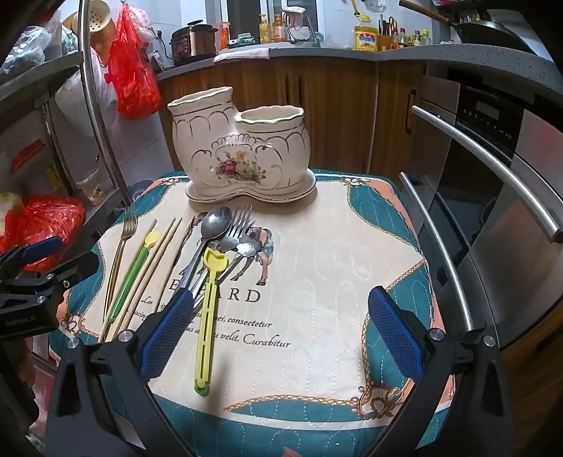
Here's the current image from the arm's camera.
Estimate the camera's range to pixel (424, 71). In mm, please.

Approximately 373 mm.

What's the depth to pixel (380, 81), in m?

Approximately 0.733 m.

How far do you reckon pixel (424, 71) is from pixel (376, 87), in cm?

Approximately 48.7 cm.

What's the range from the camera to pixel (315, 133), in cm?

Approximately 102.4 cm.

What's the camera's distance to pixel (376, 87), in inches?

Approximately 31.2 in.

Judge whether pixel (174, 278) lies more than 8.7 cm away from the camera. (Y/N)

Y.

